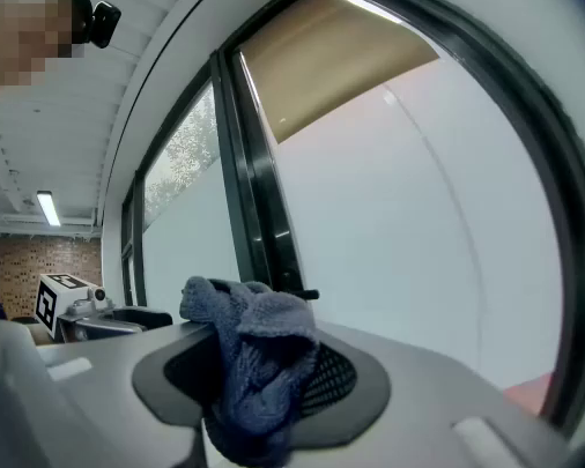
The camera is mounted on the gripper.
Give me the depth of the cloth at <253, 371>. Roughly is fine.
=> It's about 3 in away.
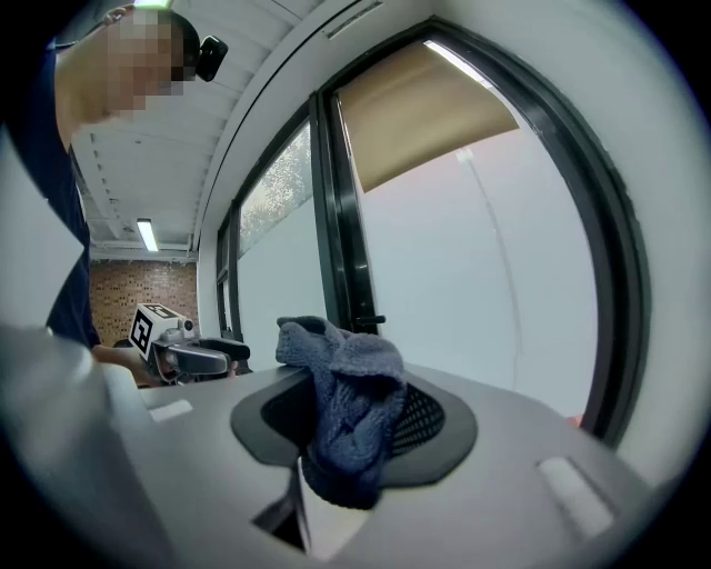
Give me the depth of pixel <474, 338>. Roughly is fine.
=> It's about 15 in away.
